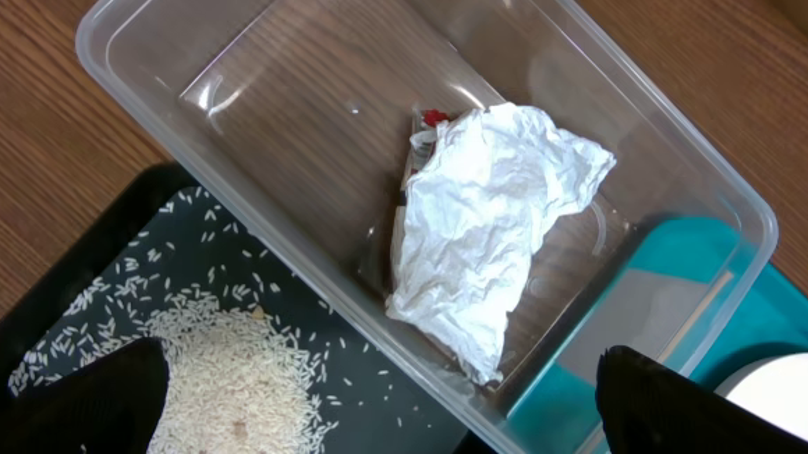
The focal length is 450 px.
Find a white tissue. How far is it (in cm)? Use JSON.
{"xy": [514, 173], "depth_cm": 27.7}
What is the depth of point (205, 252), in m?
0.285
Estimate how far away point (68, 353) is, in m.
0.270
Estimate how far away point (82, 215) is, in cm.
27.8
